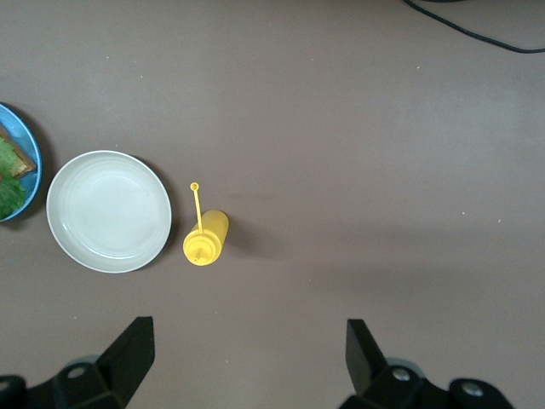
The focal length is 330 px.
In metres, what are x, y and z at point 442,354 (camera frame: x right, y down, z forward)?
(0.305, 0.270, 0.594)

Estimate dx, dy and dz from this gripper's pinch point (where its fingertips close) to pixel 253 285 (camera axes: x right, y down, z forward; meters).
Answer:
(-0.026, 0.077, 0.405)

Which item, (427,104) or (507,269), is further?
(507,269)

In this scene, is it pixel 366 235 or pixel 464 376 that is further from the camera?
pixel 464 376

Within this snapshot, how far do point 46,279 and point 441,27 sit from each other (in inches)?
30.26

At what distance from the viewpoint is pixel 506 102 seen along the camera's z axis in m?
0.52

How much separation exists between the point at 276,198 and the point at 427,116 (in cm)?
27.7

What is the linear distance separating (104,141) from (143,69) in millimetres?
131

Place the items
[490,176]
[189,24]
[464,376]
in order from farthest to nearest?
[464,376] → [490,176] → [189,24]

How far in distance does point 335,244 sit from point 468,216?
0.754 feet

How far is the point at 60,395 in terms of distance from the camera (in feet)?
0.31

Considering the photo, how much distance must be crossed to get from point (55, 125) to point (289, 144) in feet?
1.23

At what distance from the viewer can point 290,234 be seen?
55.4cm

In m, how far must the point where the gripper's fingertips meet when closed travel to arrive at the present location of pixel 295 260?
0.40

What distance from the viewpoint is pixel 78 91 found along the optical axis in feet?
1.69

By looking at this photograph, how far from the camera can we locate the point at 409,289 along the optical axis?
573 millimetres

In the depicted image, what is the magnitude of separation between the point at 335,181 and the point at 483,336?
39.6 cm

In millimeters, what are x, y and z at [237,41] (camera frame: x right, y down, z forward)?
(-58, -253, 504)

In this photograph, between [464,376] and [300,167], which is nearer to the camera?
[300,167]

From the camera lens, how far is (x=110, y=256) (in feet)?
1.80

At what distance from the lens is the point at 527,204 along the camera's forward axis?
55.2cm

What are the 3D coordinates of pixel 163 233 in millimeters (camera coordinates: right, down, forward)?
(-180, 44, 534)

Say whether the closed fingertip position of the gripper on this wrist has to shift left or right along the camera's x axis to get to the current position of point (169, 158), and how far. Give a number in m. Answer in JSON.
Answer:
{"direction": "left", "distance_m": 0.160}

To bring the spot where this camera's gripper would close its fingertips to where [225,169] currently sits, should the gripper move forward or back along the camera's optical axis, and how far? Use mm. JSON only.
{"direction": "forward", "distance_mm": 371}

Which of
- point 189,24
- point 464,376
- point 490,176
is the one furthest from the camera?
point 464,376

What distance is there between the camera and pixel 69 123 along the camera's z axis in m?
0.52

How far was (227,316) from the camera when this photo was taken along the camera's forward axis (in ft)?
1.90
